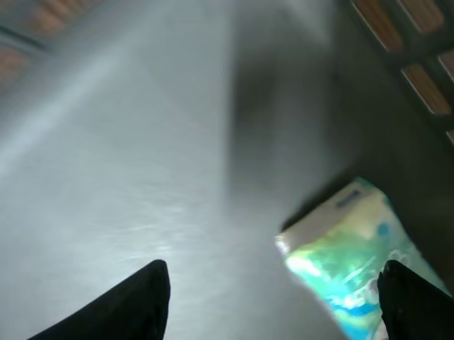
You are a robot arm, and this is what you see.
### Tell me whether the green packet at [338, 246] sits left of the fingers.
No

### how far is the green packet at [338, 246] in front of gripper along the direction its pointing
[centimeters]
3.9

